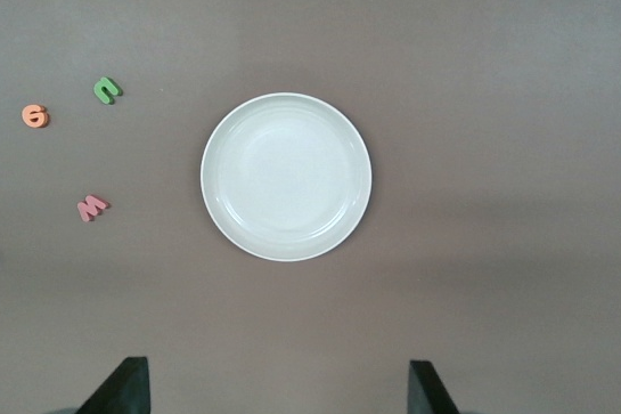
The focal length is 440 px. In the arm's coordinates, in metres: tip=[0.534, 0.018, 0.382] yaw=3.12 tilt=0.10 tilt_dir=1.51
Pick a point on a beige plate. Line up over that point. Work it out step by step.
Beige plate: pixel (287, 177)
Spot straight below the gripper: (300, 192)
Offset right in the picture ≈ -0.015 m
Offset up in the picture ≈ 0.018 m
Picture right, in the arm's axes = (cos(yaw), sin(yaw)) = (cos(3.12), sin(3.12)) = (-1.000, 0.022)
Picture up, in the arm's axes = (-sin(yaw), cos(yaw)) = (-0.022, -1.000)
Move = offset right × picture right + offset up × picture up = -0.015 × (-1.000, 0.022) + 0.018 × (-0.022, -1.000) = (0.015, -0.018) m
Goal = tip + move = (0.534, 0.018) + (0.015, -0.018) = (0.549, 0.000) m
Length of the move = √(0.015² + (-0.018)²) = 0.023 m
Lined up before moving (within 0.02 m)? 0.023 ≥ 0.02, so no
